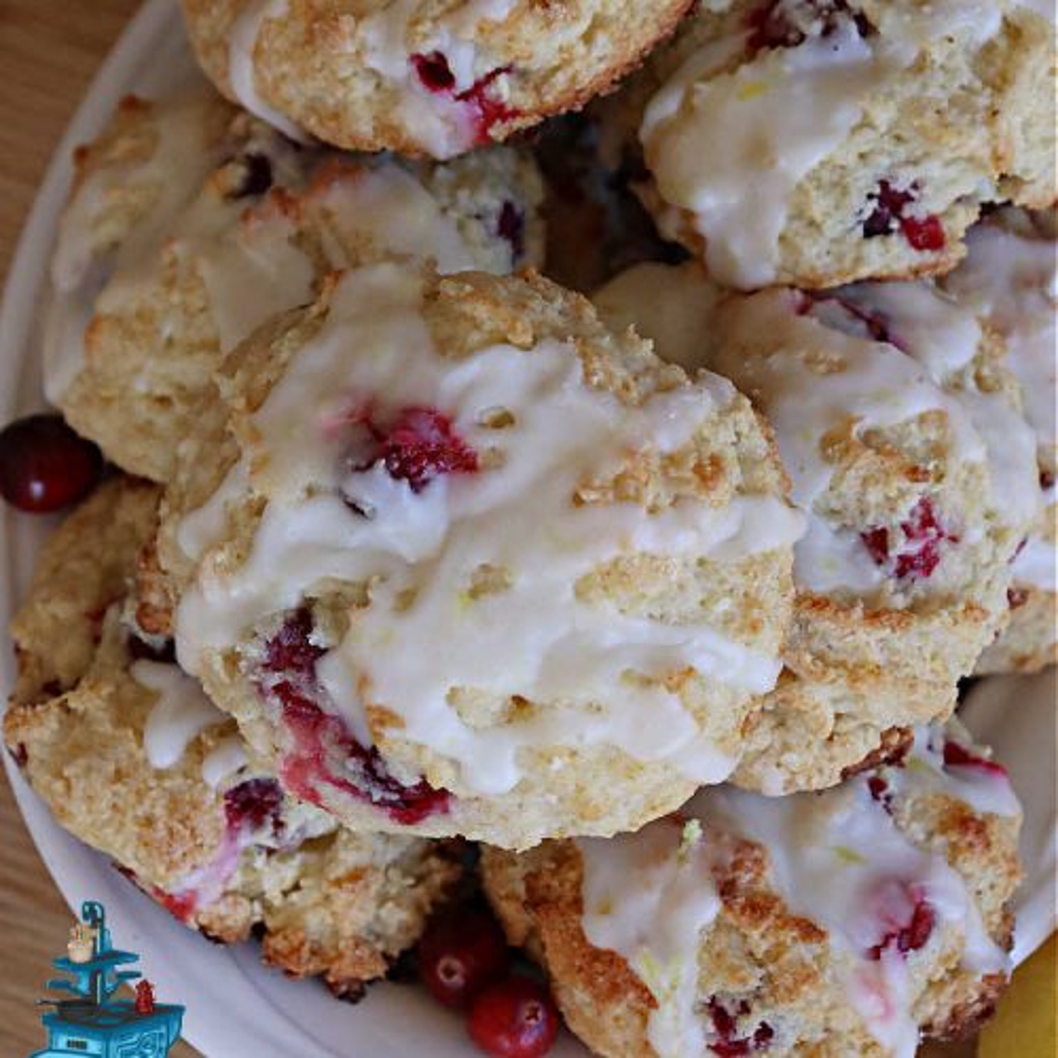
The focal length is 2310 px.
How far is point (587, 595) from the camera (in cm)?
31.1
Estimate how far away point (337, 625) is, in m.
0.320
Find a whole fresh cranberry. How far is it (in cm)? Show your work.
Position in the image: (462, 955)
Opposite edges: (434, 997), (487, 913)
Apparent size = √((487 - 434)² + (997 - 913)²) = 99 px
True size ≈ 1.7 cm
Depth = focal length × true size / apparent size = 2310 × 1.7 / 99 = 39.7 cm
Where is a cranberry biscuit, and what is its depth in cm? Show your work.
Position in the image: (477, 559)
Opposite edges: (191, 451), (775, 673)
Apparent size = √((775 - 191)² + (673 - 451)²) = 625 px
True size ≈ 8.6 cm
Depth = focal length × true size / apparent size = 2310 × 8.6 / 625 = 31.8 cm
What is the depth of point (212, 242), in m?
0.370
